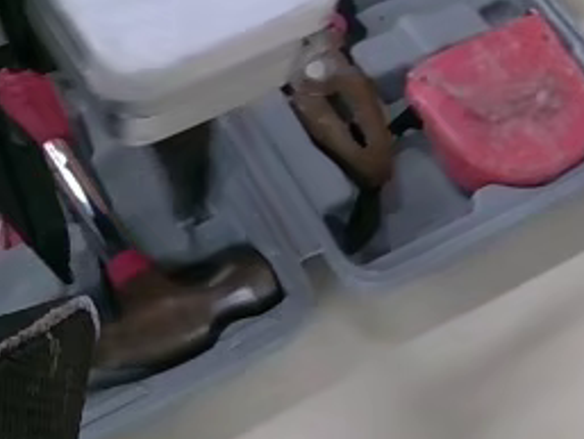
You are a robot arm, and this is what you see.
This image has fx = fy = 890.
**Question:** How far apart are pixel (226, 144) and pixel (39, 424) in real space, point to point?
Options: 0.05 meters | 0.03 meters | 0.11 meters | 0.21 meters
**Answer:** 0.21 meters

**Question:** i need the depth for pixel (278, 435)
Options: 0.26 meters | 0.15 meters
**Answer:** 0.26 meters

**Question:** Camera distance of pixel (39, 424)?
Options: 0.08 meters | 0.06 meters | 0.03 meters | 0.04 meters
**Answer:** 0.08 meters

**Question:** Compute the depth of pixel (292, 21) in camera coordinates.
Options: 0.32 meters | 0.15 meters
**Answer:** 0.15 meters

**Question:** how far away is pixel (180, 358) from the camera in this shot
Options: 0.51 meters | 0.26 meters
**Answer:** 0.26 meters

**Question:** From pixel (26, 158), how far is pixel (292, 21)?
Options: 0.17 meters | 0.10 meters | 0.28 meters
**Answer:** 0.10 meters

